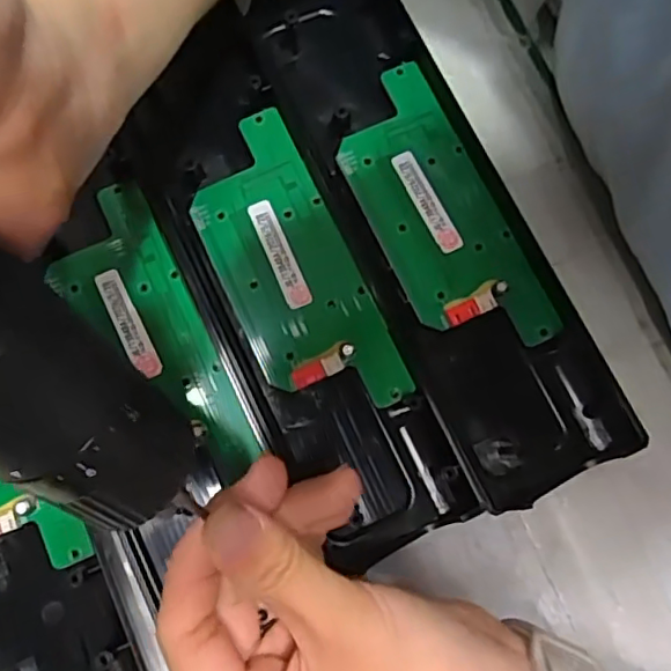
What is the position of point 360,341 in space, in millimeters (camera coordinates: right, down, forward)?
(10, 2, 271)

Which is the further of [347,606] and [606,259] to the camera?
[606,259]

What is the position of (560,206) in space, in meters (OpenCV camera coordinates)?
(0.103, -0.059, 0.305)

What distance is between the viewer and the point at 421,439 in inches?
10.89

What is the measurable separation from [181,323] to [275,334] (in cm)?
4.0

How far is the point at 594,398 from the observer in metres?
0.271

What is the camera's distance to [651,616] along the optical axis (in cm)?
27.2

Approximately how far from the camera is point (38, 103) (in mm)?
117

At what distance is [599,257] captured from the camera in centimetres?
30.2

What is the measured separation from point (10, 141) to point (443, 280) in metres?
0.196

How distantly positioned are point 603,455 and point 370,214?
139 millimetres

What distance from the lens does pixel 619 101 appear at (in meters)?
0.257

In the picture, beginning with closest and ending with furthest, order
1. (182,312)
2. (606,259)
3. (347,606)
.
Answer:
(347,606)
(182,312)
(606,259)

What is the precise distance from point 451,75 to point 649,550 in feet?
0.748

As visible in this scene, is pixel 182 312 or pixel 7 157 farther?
pixel 182 312

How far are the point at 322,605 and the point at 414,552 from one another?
0.096 meters

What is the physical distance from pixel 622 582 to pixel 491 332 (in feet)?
0.378

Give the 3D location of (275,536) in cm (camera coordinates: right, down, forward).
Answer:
(-1.7, 5.7, 18.4)

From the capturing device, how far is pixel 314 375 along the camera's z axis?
0.265 meters

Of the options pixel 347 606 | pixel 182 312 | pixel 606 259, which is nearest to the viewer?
pixel 347 606

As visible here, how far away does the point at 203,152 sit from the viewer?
29.3 centimetres

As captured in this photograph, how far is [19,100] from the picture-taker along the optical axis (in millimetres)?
112
